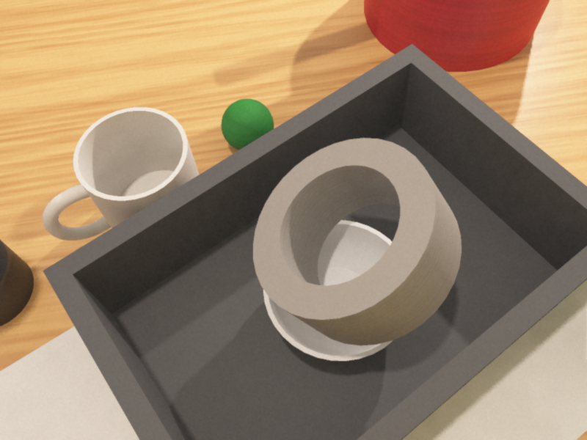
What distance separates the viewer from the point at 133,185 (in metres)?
0.442

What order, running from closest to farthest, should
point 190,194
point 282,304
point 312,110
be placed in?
1. point 282,304
2. point 190,194
3. point 312,110

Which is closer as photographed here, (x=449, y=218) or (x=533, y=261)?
(x=449, y=218)

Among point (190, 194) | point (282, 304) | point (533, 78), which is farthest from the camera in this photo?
point (533, 78)

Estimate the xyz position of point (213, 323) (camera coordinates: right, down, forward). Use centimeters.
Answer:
(-5.6, 7.3, 38.5)

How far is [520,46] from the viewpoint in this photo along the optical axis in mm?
493

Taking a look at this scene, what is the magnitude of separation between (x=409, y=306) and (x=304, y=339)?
3.85 inches

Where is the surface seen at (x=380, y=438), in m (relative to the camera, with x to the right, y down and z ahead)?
(0.044, 0.111, 0.278)

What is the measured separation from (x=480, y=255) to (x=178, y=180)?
224 mm

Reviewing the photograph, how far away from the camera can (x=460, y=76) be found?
0.491 metres

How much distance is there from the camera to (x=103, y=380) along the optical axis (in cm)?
37.1

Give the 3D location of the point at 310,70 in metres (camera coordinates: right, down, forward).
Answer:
(0.016, -0.137, 0.501)

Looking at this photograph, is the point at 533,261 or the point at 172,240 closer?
the point at 172,240

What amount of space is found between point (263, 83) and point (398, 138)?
133 mm

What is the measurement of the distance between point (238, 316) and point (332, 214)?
0.327 ft

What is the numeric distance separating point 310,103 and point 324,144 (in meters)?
0.088

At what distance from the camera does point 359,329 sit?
0.971ft

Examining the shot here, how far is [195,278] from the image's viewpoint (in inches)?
15.83

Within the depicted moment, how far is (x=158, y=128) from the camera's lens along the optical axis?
398 millimetres

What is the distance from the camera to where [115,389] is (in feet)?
0.965

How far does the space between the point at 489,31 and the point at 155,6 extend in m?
0.320

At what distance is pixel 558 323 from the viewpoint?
0.380m

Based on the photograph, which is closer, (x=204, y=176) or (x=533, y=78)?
(x=204, y=176)
